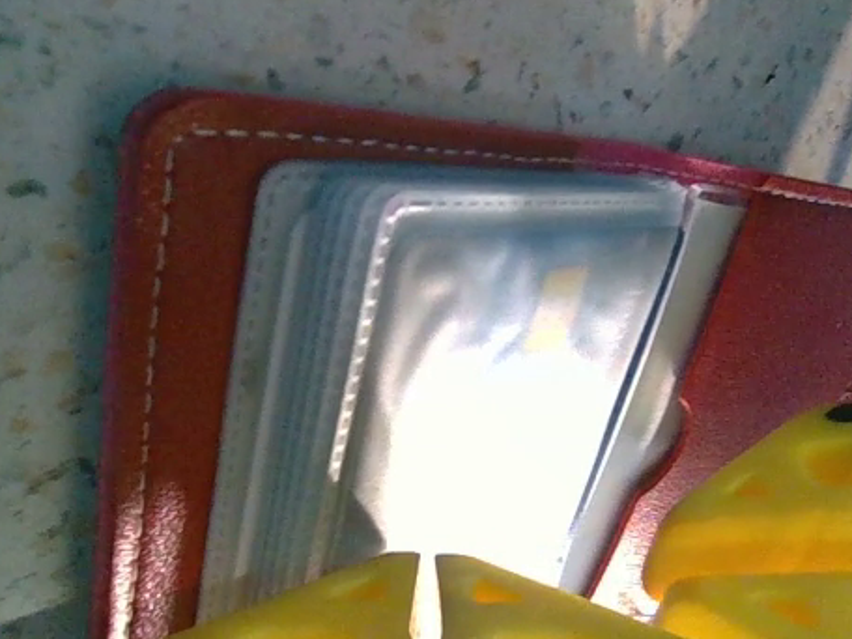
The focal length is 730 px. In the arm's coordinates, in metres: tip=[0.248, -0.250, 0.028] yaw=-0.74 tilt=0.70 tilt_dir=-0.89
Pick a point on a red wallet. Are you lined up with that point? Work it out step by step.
Red wallet: at (824, 258)
Where the gripper would land, going straight down: (347, 509)
Gap right in the picture ≈ 0.109 m
Gap up in the picture ≈ 0.010 m
Picture right, in the arm's axes = (cos(yaw), sin(yaw)) = (cos(-0.74), sin(-0.74)) = (0.738, -0.674)
Picture up, in the arm's axes = (-sin(yaw), cos(yaw)) = (0.674, 0.738)
Move = gap right × picture right + gap up × picture up = 0.109 × (0.738, -0.674) + 0.010 × (0.674, 0.738) = (0.087, -0.066) m
Goal = tip + move = (0.248, -0.250) + (0.087, -0.066) = (0.335, -0.316) m
Length of the move = √(0.087² + (-0.066)²) = 0.109 m
Lined up (within 0.02 m)? 0.109 ≥ 0.02, so no
